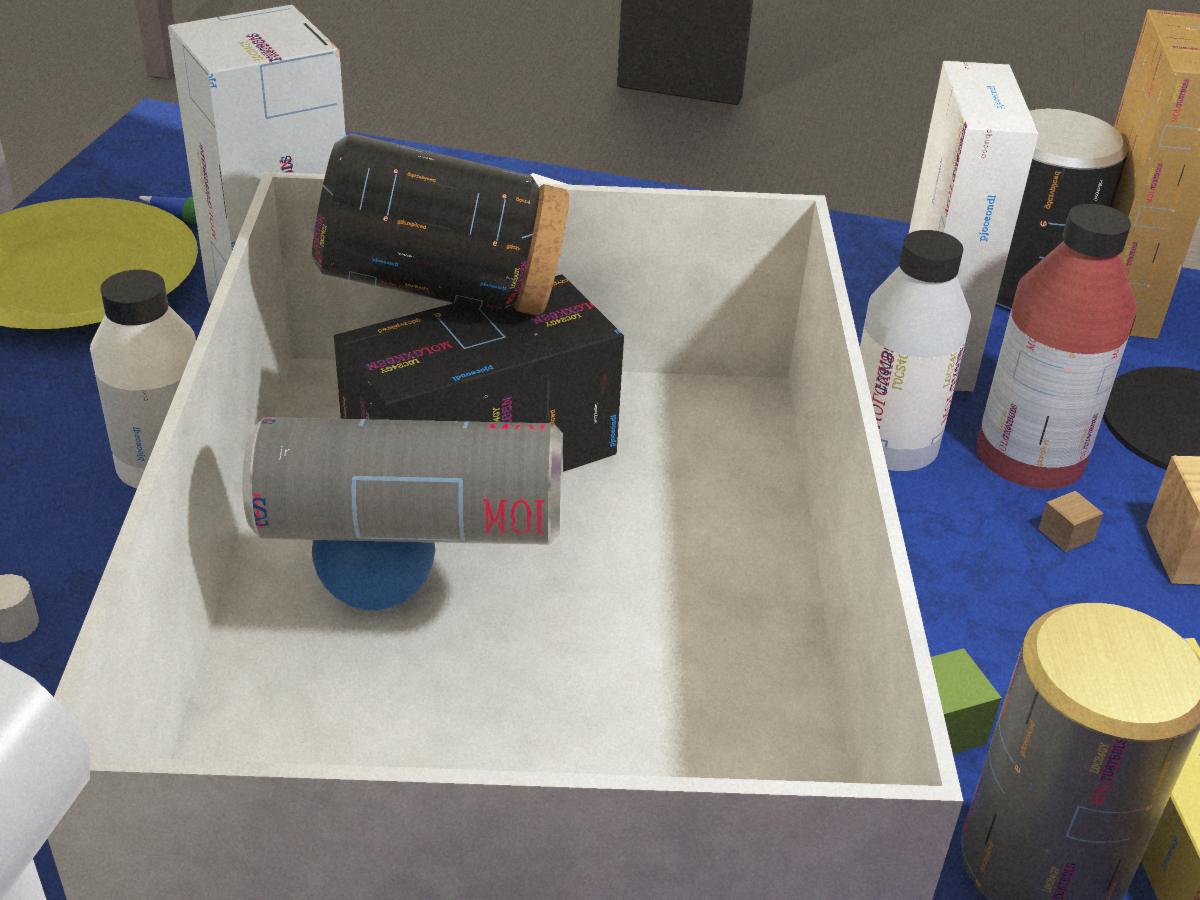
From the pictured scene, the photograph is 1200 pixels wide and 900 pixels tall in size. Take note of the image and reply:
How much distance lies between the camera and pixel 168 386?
0.716 m

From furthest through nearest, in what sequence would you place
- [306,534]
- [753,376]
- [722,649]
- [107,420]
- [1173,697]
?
[753,376]
[107,420]
[722,649]
[306,534]
[1173,697]

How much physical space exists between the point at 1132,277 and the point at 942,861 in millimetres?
504

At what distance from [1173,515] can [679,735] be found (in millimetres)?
285

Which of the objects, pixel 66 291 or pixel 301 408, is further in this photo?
pixel 66 291

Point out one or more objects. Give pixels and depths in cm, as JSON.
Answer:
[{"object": "bottle", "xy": [1060, 354], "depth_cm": 73.2}, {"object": "can", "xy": [404, 480], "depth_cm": 60.9}]

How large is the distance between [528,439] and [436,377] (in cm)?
10.1

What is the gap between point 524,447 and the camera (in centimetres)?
61.5

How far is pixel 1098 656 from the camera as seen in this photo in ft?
1.702

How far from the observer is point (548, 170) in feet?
3.420

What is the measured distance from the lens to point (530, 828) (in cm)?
48.0

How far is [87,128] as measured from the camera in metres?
2.480

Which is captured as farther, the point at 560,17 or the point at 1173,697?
the point at 560,17

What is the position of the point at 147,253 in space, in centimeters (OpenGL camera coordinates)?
(-28.6, 12.4, -92.0)

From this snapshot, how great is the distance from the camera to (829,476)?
702mm

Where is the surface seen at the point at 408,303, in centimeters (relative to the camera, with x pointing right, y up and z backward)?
(-10.8, 8.3, -82.0)

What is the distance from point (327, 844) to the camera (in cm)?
48.6

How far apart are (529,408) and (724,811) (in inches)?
11.97
